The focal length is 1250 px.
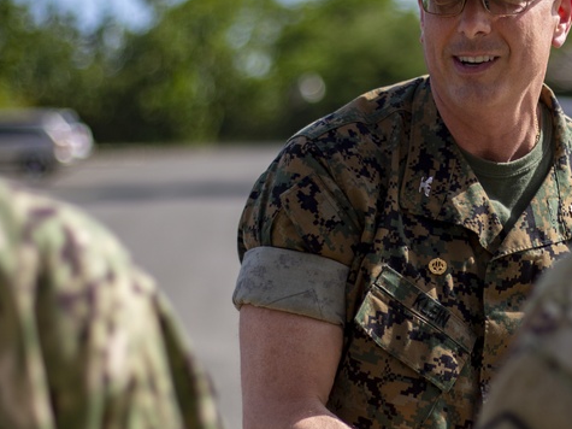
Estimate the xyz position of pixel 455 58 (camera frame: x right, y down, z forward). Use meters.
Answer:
(0.39, -0.36, 2.87)

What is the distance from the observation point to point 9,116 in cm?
3272

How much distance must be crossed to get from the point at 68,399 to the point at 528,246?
4.82 ft

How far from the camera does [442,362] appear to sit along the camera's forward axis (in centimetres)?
266

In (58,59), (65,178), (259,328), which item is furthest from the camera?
(58,59)

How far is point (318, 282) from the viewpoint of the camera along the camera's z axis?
261 centimetres

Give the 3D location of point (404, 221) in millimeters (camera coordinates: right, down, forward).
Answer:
(258, 15, 2733)

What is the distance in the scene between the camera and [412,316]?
2661mm

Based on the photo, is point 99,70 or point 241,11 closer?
point 99,70

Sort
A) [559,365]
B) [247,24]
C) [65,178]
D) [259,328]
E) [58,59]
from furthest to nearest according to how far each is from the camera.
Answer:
1. [247,24]
2. [58,59]
3. [65,178]
4. [259,328]
5. [559,365]

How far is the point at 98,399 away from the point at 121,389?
0.03 m

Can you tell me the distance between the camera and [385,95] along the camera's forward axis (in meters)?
2.95

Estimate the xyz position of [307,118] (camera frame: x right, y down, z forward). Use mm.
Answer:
(909, -3992, 52295)

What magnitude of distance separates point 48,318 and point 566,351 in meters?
0.63

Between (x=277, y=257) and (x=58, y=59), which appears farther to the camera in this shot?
(x=58, y=59)

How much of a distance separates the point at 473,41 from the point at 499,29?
74 millimetres

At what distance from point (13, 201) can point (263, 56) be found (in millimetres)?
61382

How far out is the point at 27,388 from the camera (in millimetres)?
1504

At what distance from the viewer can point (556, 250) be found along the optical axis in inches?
110

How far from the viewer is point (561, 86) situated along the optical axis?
82.0ft

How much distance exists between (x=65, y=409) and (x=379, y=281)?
121 centimetres

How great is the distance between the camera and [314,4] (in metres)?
66.7
